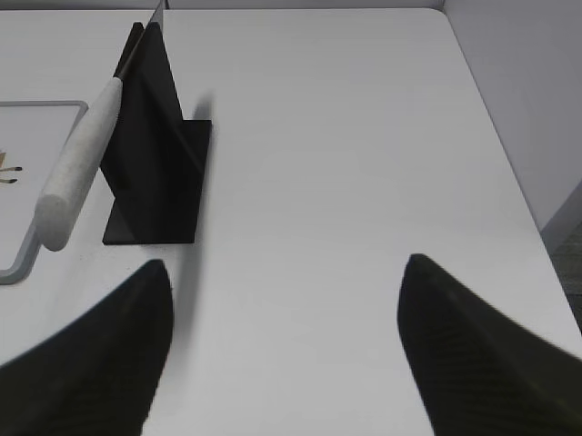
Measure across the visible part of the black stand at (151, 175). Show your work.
True span ≈ 17.0 cm
Edges: (141, 244), (169, 66)
Apparent span = √((169 - 141)² + (244 - 66)²) = 180 px
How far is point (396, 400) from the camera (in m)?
0.31
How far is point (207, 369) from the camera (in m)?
0.32
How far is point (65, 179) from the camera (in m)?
0.24
